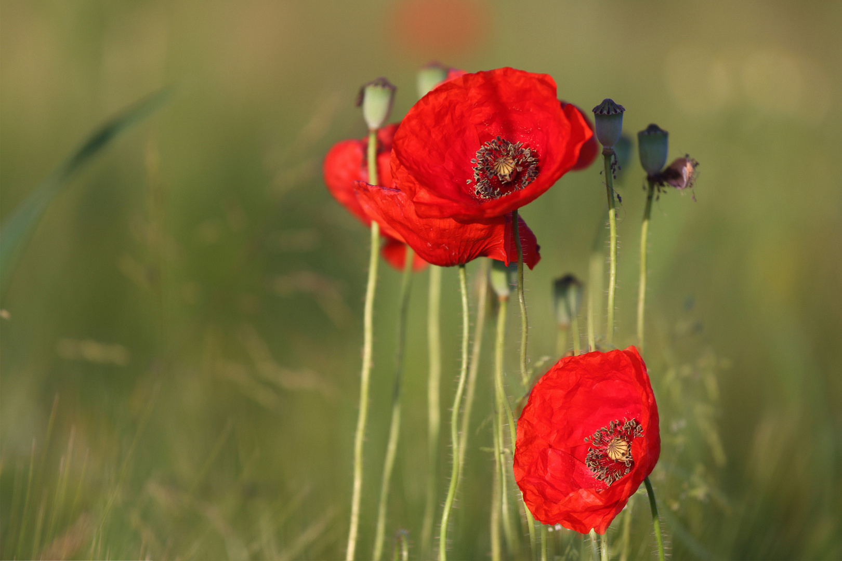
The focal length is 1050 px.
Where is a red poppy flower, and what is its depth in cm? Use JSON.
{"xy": [486, 144], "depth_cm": 36.0}
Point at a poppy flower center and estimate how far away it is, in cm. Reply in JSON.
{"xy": [502, 168], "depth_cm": 35.1}
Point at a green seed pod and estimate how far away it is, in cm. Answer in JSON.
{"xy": [376, 102], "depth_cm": 37.2}
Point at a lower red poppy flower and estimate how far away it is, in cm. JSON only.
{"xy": [587, 439], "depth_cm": 35.8}
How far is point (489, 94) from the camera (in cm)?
34.6
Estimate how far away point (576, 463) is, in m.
0.355
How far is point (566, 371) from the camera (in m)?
0.334
